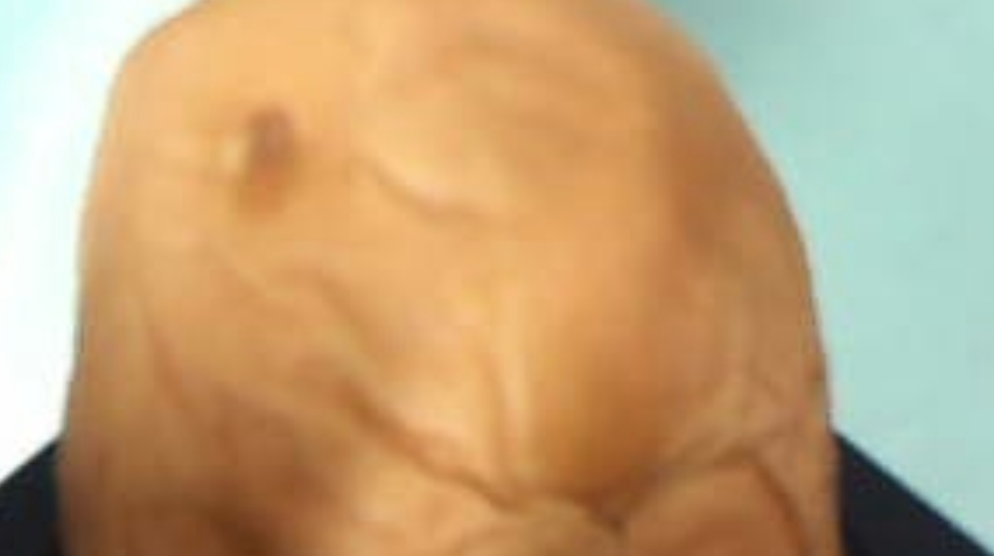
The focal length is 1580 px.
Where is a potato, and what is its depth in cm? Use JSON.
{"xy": [456, 536], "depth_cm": 8.1}
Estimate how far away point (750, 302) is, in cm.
9.1
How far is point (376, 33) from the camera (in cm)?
9.6
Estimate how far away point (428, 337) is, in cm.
8.4
